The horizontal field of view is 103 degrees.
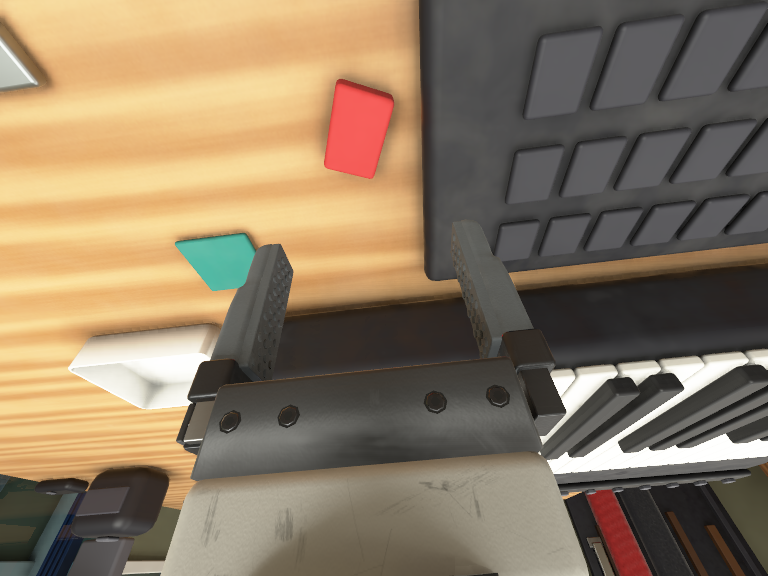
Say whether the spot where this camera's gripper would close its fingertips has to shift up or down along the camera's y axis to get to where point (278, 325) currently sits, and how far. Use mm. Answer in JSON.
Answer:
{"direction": "down", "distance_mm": 31}

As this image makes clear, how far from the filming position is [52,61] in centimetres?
16.2

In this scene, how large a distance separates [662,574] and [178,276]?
3555 mm

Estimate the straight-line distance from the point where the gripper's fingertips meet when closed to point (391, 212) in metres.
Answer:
0.122

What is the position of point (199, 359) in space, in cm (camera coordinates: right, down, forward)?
(-23.3, 9.0, 38.7)

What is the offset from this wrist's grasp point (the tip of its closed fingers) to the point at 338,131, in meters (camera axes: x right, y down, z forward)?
(-0.020, -0.076, 0.053)

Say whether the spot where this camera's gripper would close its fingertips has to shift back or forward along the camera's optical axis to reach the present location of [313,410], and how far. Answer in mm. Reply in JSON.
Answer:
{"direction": "back", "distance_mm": 63}

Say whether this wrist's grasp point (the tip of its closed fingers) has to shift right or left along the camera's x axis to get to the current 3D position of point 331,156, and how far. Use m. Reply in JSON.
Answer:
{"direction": "left", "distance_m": 0.026}

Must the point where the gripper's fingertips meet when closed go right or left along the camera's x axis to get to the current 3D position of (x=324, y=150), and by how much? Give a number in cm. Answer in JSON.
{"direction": "left", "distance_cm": 3.3}

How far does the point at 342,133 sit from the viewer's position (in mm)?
183

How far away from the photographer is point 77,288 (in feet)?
0.941

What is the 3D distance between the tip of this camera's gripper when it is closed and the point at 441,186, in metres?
0.101

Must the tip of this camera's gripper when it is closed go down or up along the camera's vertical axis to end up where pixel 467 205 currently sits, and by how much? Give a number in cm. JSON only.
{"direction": "up", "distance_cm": 4.1}

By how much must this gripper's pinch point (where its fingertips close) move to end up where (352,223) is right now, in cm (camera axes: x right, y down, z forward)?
(-1.9, -3.5, 12.0)

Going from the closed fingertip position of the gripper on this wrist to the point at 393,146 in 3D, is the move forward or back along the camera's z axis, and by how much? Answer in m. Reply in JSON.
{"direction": "forward", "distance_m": 0.075}

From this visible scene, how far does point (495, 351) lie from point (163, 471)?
1.033 metres

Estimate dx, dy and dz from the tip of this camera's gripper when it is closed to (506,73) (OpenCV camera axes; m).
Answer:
(0.070, -0.093, 0.029)

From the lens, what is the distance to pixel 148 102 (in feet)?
0.585

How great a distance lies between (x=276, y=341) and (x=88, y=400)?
1.844ft

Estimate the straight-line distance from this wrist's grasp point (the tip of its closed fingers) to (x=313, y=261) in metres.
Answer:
0.159
